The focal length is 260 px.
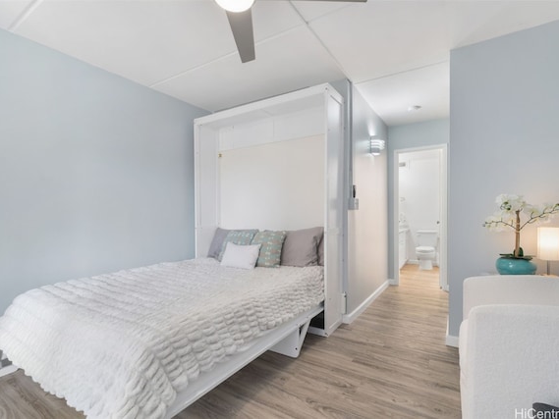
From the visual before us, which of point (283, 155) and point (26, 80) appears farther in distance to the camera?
point (283, 155)

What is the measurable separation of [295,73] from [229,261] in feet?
6.83

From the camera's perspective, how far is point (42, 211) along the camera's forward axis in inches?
87.7

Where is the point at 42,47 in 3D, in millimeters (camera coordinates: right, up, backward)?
(-1997, 1369, -2239)

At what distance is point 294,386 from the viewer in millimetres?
1825

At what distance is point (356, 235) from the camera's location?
304cm

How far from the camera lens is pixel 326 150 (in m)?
2.46

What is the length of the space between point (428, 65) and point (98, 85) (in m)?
3.23

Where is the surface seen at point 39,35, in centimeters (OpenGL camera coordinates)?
(-192, 139, -213)

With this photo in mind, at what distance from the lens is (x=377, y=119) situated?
381 centimetres

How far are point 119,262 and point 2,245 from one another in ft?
2.89

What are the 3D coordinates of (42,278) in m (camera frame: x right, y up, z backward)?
(-1.99, -0.58, -2.23)

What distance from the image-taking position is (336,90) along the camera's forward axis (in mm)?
2838

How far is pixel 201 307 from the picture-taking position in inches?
61.9

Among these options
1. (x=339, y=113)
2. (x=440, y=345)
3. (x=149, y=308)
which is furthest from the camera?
(x=339, y=113)

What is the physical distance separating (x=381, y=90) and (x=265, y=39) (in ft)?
5.28

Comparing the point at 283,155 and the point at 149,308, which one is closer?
the point at 149,308

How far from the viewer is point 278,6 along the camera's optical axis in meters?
1.82

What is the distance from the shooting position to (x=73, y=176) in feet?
7.90

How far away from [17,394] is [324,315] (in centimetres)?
230

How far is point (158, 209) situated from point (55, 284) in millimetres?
1214

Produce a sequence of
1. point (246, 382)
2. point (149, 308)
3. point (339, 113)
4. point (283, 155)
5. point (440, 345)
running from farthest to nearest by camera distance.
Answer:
point (283, 155), point (339, 113), point (440, 345), point (246, 382), point (149, 308)

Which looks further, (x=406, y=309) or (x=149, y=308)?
(x=406, y=309)
